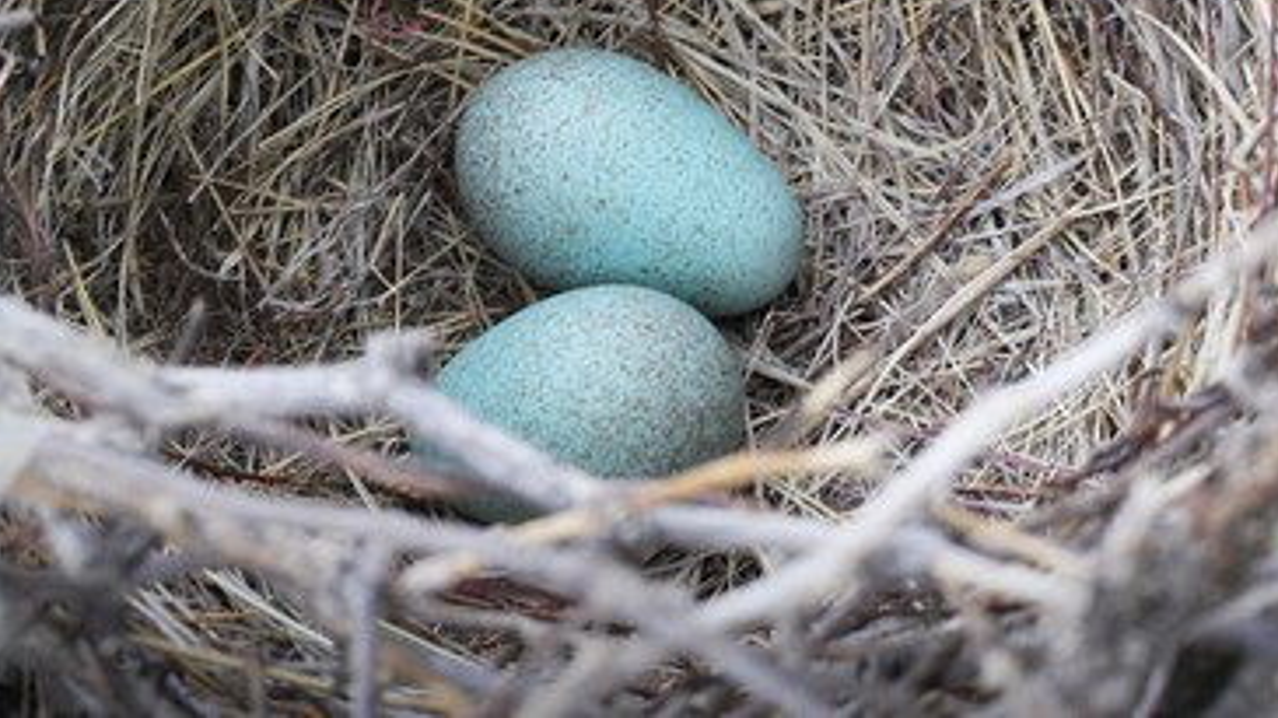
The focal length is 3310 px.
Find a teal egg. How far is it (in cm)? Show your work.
Location: (624, 183)
Opposite edges: (463, 117), (803, 257)
Size in the image = √((803 − 463)² + (257 − 117)²) = 368 px
Actual size ≈ 2.8 cm
Distance = focal length × actual size ÷ size in the image = 3310 × 2.8 ÷ 368 = 25.2 cm
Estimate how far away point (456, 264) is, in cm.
26.5
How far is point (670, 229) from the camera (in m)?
0.251
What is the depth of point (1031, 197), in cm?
25.2
